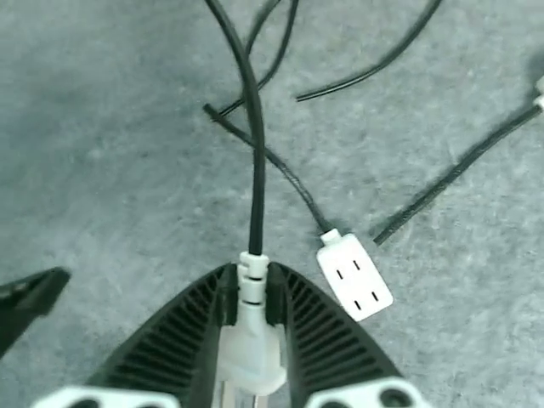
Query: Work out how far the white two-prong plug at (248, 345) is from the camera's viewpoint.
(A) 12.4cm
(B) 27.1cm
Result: A
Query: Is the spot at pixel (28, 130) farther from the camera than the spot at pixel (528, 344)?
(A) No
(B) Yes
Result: B
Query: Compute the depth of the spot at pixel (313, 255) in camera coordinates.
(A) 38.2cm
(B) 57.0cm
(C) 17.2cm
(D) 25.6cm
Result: D
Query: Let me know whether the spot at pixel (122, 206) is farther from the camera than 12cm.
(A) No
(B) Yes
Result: B
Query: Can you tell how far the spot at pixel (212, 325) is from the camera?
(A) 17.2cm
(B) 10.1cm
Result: B
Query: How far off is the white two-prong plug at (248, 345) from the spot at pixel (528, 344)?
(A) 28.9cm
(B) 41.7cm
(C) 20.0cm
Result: C
